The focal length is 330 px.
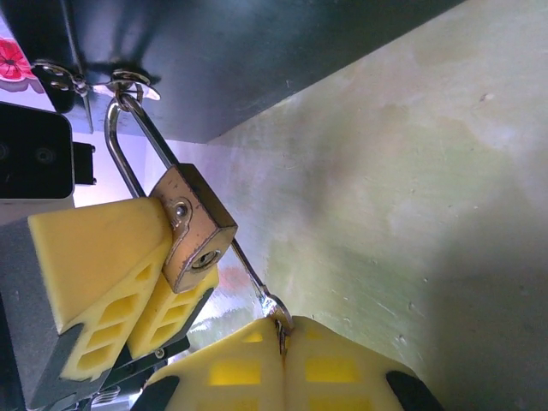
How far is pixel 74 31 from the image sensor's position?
0.277 ft

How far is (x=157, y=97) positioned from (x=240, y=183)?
0.199 ft

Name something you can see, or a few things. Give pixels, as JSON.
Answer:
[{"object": "thin metal key", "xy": [248, 270]}]

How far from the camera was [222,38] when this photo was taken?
87mm

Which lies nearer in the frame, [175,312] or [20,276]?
[20,276]

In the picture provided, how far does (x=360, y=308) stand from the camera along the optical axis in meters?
0.090

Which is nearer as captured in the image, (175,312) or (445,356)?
(445,356)

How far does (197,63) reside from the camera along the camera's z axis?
102 mm

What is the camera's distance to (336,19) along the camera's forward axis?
0.076 metres

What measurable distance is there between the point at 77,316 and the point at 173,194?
39mm

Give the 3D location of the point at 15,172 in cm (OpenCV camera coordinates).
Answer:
(-11.2, -1.4, 14.2)

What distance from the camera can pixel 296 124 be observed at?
0.405 feet

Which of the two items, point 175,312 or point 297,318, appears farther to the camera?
point 175,312

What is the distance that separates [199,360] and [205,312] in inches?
6.37

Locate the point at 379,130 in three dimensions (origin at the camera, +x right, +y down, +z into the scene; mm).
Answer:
(27, -19, 86)

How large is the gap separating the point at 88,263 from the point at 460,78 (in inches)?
3.84

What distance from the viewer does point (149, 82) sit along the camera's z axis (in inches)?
4.50

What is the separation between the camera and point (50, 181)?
6.00 inches
